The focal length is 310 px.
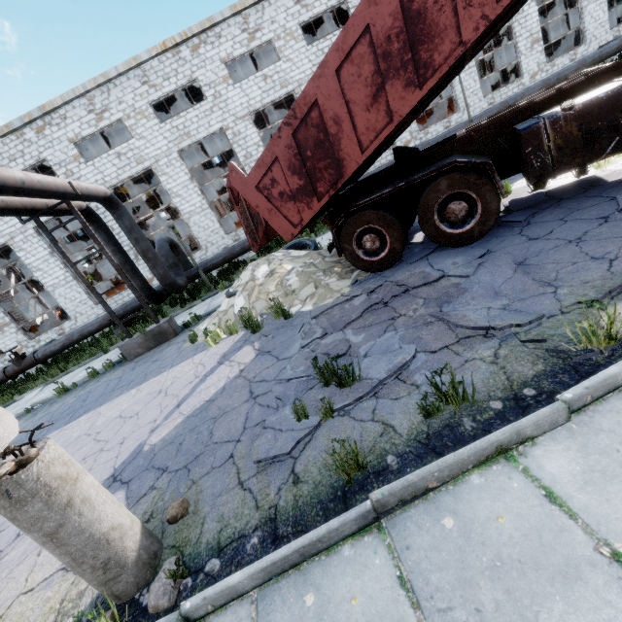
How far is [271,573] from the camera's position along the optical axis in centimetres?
215

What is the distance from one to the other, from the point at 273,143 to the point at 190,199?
14457 millimetres

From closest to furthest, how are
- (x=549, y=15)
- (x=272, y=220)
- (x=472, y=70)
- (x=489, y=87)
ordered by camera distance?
(x=272, y=220) → (x=472, y=70) → (x=549, y=15) → (x=489, y=87)

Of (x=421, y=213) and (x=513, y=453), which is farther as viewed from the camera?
(x=421, y=213)

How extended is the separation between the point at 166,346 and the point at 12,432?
7563mm

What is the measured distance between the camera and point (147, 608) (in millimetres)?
2406

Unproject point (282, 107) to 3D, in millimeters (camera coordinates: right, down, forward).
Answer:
(-3085, -21912, 33469)

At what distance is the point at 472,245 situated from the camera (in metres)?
5.47

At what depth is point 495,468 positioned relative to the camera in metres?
2.12

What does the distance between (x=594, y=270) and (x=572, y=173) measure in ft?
12.8

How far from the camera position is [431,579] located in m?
1.76

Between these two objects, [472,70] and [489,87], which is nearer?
[472,70]

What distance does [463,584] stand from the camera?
66.4 inches

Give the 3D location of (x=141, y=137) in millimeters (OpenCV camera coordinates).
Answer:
(-9168, -9378, 16812)

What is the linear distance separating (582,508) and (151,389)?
7102 millimetres

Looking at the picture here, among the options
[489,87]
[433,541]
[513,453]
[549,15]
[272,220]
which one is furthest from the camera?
[489,87]

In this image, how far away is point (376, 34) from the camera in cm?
430

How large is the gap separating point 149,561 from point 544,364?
12.4 ft

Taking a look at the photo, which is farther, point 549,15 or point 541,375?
point 549,15

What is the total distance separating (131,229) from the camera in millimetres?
11562

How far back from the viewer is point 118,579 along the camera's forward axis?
248 cm

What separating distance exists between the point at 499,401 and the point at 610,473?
2.61 ft

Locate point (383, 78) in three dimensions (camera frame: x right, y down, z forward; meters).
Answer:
(1.05, -3.38, 4.52)
